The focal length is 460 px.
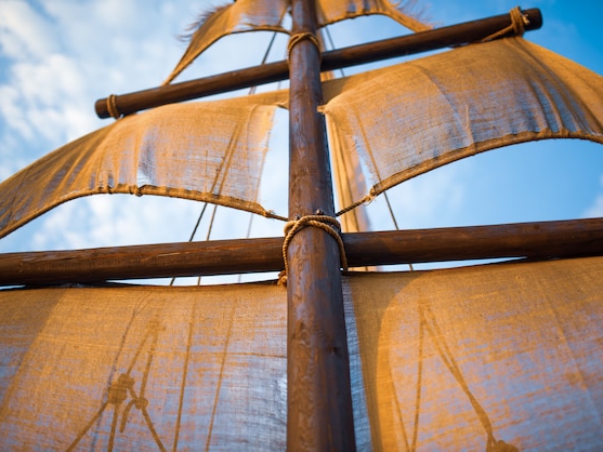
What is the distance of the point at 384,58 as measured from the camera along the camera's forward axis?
10.8 feet

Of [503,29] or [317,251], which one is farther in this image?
[503,29]

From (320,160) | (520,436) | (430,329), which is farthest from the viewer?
(320,160)

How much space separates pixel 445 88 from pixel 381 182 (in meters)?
0.81

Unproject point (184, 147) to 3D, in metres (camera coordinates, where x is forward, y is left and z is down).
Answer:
(2.52, 0.64, -0.43)

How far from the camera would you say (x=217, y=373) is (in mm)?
1686

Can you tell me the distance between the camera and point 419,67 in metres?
2.73

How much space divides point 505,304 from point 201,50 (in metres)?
3.38

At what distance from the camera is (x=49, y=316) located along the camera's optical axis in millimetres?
1940

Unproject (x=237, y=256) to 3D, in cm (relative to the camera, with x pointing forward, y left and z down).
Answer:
(185, 26, 12)

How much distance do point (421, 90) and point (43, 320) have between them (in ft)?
7.00

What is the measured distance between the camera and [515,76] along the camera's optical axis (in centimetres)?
255

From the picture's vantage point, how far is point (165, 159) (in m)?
2.45

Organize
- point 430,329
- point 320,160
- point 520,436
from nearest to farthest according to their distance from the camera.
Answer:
point 520,436 → point 430,329 → point 320,160

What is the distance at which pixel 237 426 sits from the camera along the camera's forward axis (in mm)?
1538

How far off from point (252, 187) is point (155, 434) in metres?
1.19

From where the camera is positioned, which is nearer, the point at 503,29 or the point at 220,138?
the point at 220,138

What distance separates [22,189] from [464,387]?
2574 mm

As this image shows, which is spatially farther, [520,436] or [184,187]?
[184,187]

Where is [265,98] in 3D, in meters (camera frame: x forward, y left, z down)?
(3.16, 0.25, -0.87)

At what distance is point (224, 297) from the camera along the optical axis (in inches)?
75.4

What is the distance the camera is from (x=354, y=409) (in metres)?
1.51

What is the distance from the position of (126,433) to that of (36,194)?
165 cm
